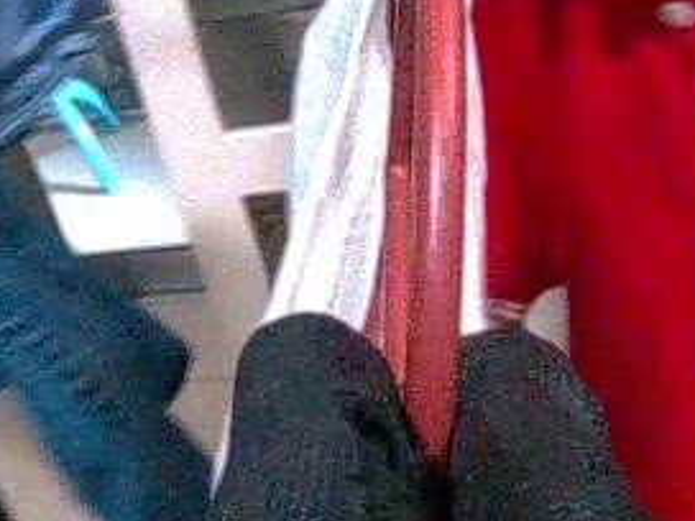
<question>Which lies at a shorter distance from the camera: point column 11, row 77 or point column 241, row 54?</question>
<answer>point column 11, row 77</answer>
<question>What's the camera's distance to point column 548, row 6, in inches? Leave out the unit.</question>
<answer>15</answer>
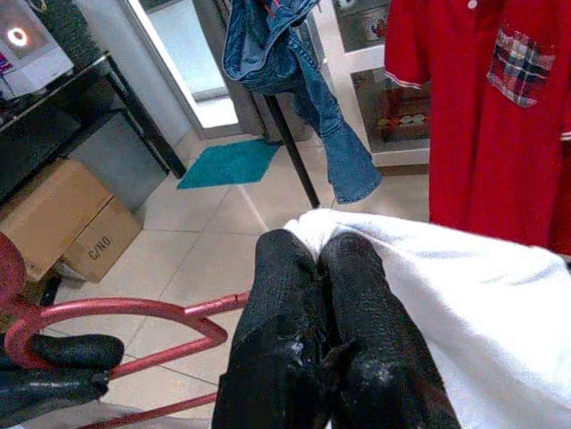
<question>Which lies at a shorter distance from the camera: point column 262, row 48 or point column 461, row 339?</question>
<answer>point column 461, row 339</answer>
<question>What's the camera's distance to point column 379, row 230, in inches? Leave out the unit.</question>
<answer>4</answer>
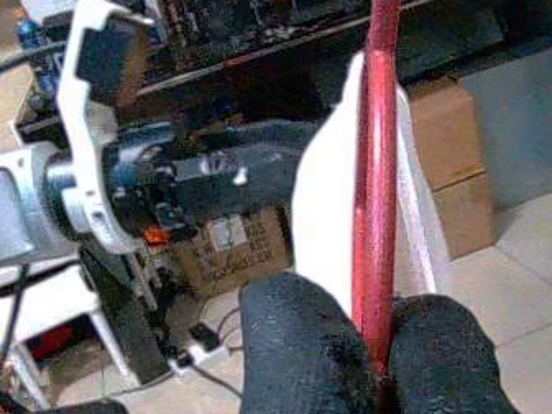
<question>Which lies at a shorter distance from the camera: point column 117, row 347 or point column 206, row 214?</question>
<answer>point column 206, row 214</answer>
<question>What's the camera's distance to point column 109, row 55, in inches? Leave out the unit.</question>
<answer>12</answer>
